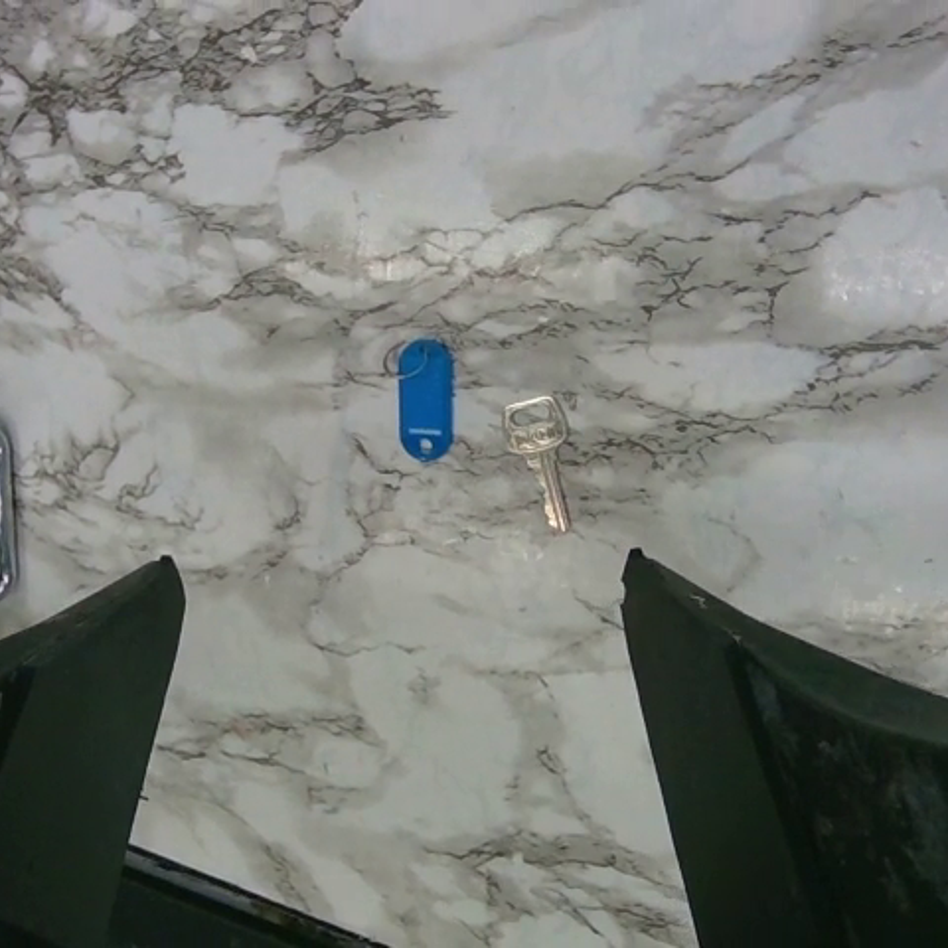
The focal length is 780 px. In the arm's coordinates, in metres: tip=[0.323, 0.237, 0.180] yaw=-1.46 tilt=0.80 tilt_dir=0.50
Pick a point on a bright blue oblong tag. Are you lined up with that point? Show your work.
Bright blue oblong tag: at (423, 366)
Where the gripper would land if it went straight down: (570, 472)
Error right in the picture ≈ -0.059 m
Error up in the picture ≈ 0.041 m
Picture right, in the arm's axes = (cos(yaw), sin(yaw)) = (cos(-1.46), sin(-1.46)) = (0.111, -0.994)
Picture up, in the arm's axes = (-sin(yaw), cos(yaw)) = (0.994, 0.111)
Move = error right × picture right + error up × picture up = -0.059 × (0.111, -0.994) + 0.041 × (0.994, 0.111) = (0.034, 0.063) m
Goal = tip + move = (0.323, 0.237) + (0.034, 0.063) = (0.357, 0.300) m
Distance to move = √(0.034² + 0.063²) = 0.072 m
Lined up (within 0.02 m)? 0.072 ≥ 0.02, so no
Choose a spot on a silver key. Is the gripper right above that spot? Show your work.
Silver key: at (534, 423)
Where the gripper would land if it went straight down: (570, 472)
Error right in the picture ≈ -0.014 m
Error up in the picture ≈ 0.018 m
Picture right, in the arm's axes = (cos(yaw), sin(yaw)) = (cos(-1.46), sin(-1.46)) = (0.111, -0.994)
Picture up, in the arm's axes = (-sin(yaw), cos(yaw)) = (0.994, 0.111)
Move = error right × picture right + error up × picture up = -0.014 × (0.111, -0.994) + 0.018 × (0.994, 0.111) = (0.016, 0.016) m
Goal = tip + move = (0.323, 0.237) + (0.016, 0.016) = (0.339, 0.253) m
Distance to move = √(0.016² + 0.016²) = 0.023 m
Lined up (within 0.02 m)? 0.023 ≥ 0.02, so no
